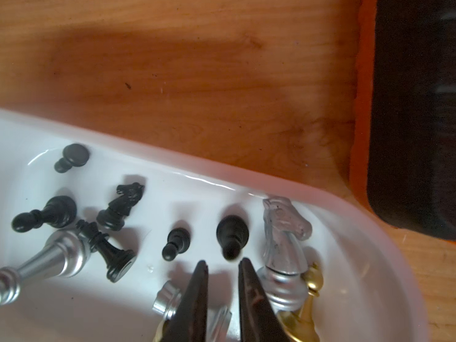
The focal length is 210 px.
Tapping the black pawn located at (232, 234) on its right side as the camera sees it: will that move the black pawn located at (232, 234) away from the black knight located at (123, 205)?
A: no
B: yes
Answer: A
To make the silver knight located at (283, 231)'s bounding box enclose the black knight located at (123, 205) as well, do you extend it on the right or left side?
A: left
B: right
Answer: A
